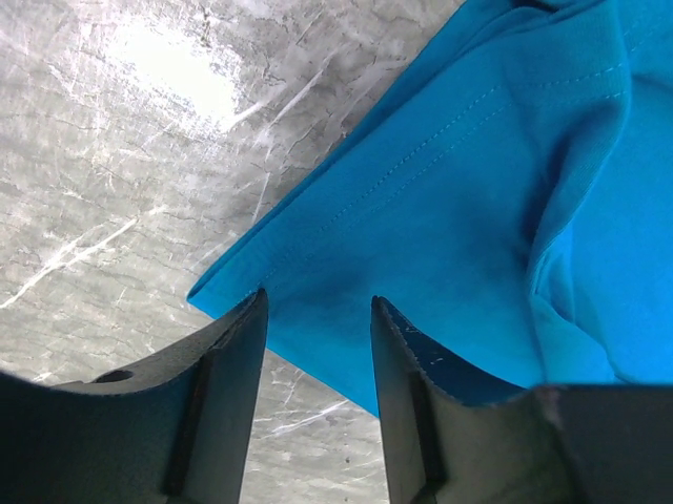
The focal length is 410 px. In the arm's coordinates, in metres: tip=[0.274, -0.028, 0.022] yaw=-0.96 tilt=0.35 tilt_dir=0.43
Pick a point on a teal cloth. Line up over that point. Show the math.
Teal cloth: at (496, 200)
Going straight down, the gripper lands at: (318, 283)
Offset right in the image ≈ 0.062 m
Offset up in the image ≈ 0.035 m
Image right, in the arm's axes = (cos(yaw), sin(yaw)) = (cos(-0.96), sin(-0.96)) = (0.574, -0.819)
Image up, in the arm's axes = (-sin(yaw), cos(yaw)) = (0.819, 0.574)
Move = offset right × image right + offset up × image up = 0.062 × (0.574, -0.819) + 0.035 × (0.819, 0.574) = (0.064, -0.031) m
New position = tip + move = (0.274, -0.028) + (0.064, -0.031) = (0.338, -0.059) m
Length of the move = √(0.064² + (-0.031)²) = 0.071 m
Already lined up (within 0.02 m)? 0.071 ≥ 0.02, so no
